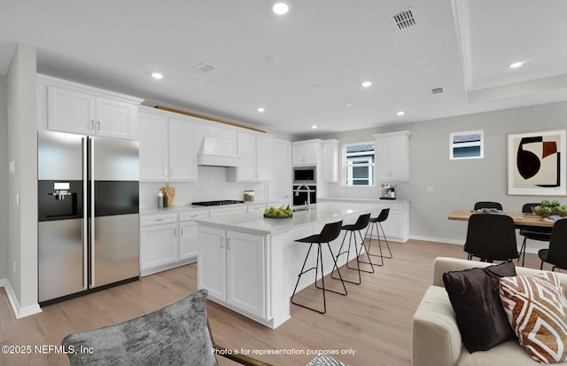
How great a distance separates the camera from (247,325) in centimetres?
243

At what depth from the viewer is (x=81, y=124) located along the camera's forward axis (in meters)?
3.09

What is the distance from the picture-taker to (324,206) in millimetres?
4582

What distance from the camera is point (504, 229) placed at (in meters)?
2.79

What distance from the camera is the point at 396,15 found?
2.17 meters

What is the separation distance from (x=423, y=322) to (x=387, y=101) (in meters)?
3.81

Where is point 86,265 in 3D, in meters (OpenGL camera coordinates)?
(-2.25, -0.94, -3.06)

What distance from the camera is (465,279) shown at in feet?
4.92

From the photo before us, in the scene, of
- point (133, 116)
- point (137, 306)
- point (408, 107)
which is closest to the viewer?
point (137, 306)

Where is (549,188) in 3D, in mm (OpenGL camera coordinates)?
(4595, -92, -4641)

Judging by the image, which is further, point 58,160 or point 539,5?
point 58,160

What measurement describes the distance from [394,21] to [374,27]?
0.16 metres

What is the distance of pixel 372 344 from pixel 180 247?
2997 mm

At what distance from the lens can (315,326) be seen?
2414mm

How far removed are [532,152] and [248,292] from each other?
5462mm

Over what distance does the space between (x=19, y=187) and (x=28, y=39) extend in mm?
1417

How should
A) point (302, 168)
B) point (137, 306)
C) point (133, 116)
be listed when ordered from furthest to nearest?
point (302, 168)
point (133, 116)
point (137, 306)

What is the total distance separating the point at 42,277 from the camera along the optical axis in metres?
2.77

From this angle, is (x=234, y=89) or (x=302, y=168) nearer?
(x=234, y=89)

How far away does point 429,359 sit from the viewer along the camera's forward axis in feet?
4.50

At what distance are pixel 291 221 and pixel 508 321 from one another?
187 cm

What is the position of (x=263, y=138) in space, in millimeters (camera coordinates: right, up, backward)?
(-449, 997, -6055)

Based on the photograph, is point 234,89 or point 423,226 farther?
point 423,226
